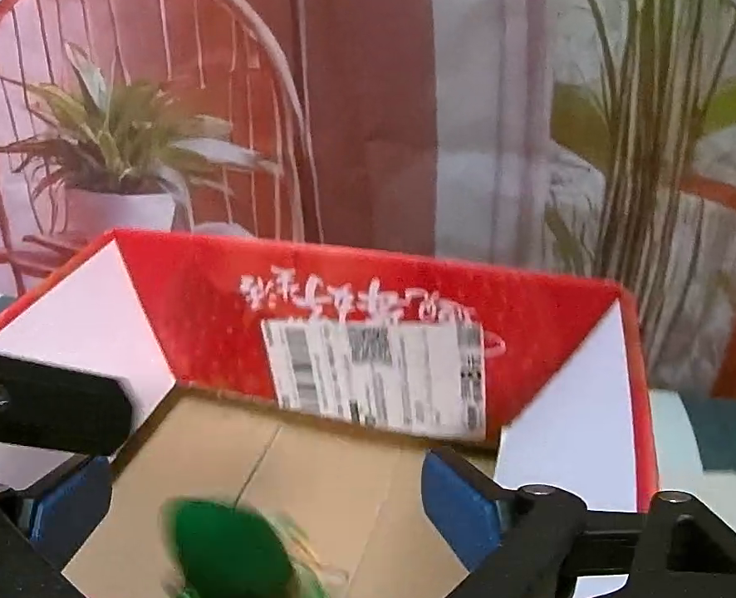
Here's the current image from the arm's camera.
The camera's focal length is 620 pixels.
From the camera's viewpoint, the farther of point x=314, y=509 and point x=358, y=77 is point x=358, y=77.
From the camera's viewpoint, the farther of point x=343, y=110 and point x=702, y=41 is point x=343, y=110.
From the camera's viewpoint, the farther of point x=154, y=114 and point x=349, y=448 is point x=154, y=114.
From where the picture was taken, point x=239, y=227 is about 0.599 meters away.
